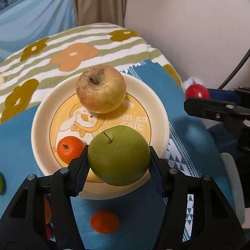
Give me the depth of the green apple near (x=118, y=155). In mm, please. Just the number.

76

Estimate the camera's range to the small orange near (x=70, y=149). In mm, please. Just the number.

129

In this image, which is closer: point (x=121, y=210) or point (x=60, y=106)?

point (x=121, y=210)

camera to the yellow-red apple near (x=101, y=89) distance pls
In mm, please. Just the number.

136

